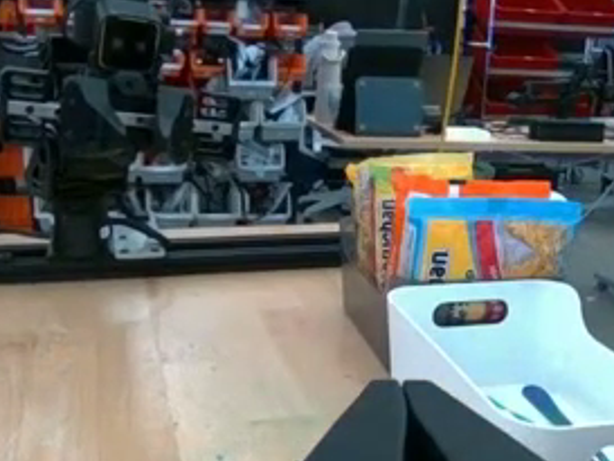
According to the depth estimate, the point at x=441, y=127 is two hundred forty-six centimetres from the camera.
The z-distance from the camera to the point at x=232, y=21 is two hundred twenty-eight centimetres.
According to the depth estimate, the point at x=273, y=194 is two hundred forty-four centimetres from the camera.
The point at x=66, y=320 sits sixty-three centimetres from the camera.
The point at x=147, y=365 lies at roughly fifty-five centimetres from the camera.
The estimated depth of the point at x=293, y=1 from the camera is two hundred thirty-five centimetres.
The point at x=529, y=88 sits three hundred four centimetres from the camera.
